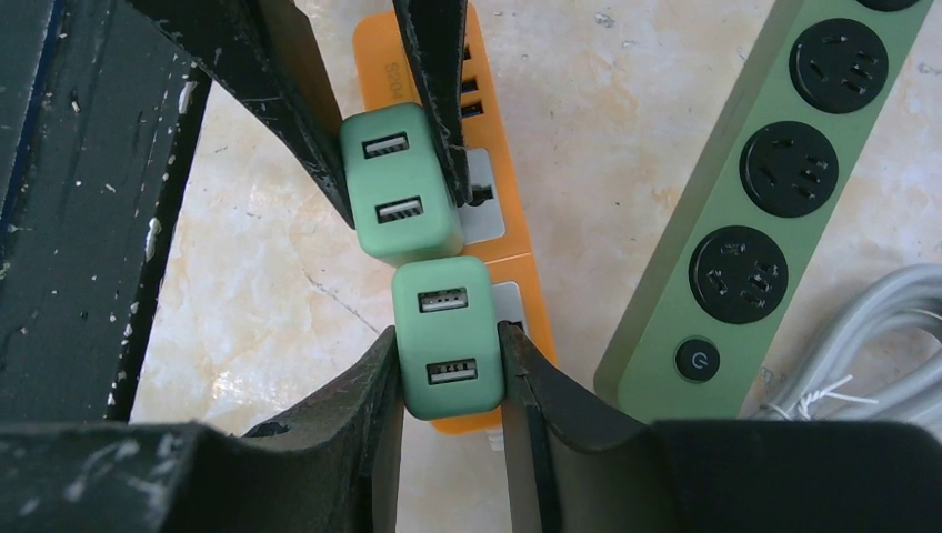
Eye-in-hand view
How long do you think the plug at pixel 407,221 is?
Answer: about 4.1 cm
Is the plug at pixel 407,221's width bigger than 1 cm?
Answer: yes
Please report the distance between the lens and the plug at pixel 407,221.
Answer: about 12.5 cm
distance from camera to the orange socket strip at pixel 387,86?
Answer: about 17.6 cm
